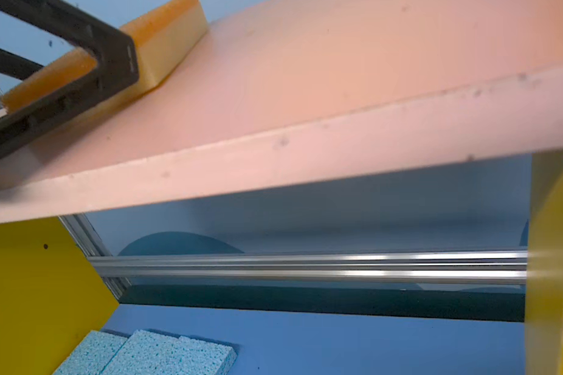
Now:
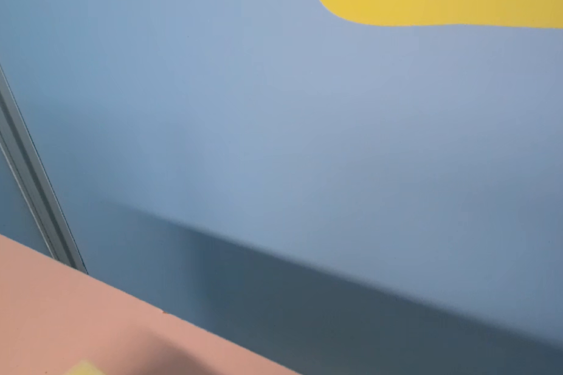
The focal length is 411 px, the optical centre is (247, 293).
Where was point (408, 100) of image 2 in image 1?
out of view
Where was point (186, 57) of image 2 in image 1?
out of view
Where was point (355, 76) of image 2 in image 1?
out of view
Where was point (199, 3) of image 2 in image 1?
out of view
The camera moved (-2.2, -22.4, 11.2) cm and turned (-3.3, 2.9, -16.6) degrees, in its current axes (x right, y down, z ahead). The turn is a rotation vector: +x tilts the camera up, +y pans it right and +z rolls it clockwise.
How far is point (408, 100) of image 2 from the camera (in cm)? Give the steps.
Match in image 1: out of view, so can't triangulate
Depth ≈ 27.0 cm
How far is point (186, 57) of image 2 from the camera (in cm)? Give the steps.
Match in image 1: out of view, so can't triangulate
Depth ≈ 35.4 cm
